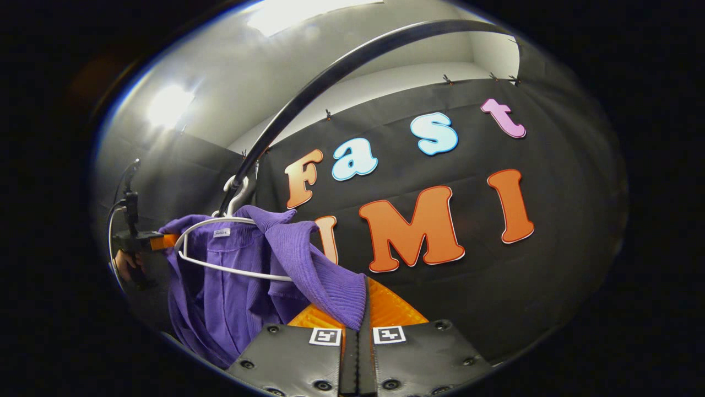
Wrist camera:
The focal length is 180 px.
I'd like the distance from the camera to the spot at pixel (278, 87).
a. 887mm
b. 1671mm
-> b.
what is distance of the spot at pixel (377, 207) to the camera
a. 184mm
b. 747mm
c. 371mm
-> b.
For this image, determine the depth of the spot at pixel (263, 84).
a. 4413mm
b. 2592mm
c. 1522mm
-> c.
